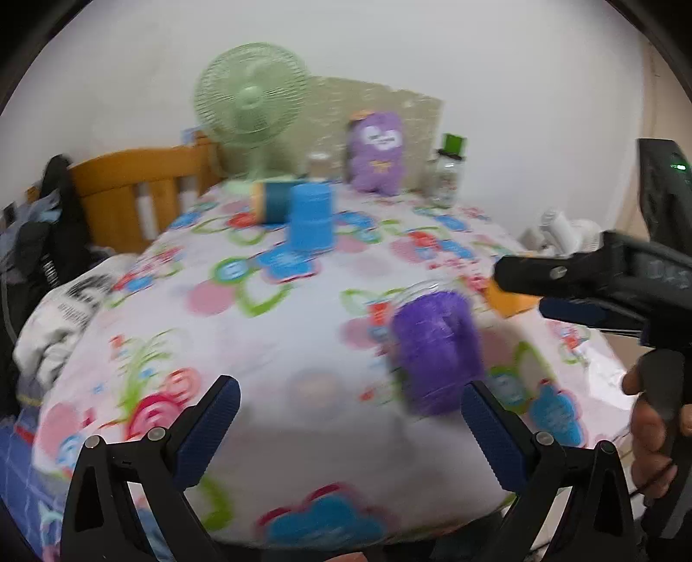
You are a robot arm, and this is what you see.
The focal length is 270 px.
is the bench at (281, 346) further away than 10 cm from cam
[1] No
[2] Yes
2
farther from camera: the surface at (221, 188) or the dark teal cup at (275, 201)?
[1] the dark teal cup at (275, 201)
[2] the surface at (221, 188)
2
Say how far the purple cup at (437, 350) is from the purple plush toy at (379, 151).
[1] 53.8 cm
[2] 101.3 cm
1
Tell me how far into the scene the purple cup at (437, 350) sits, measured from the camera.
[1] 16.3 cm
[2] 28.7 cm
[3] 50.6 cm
1
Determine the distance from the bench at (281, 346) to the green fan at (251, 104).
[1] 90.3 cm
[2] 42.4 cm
2
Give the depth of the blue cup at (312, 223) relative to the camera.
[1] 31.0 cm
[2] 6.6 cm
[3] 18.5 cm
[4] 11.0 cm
1
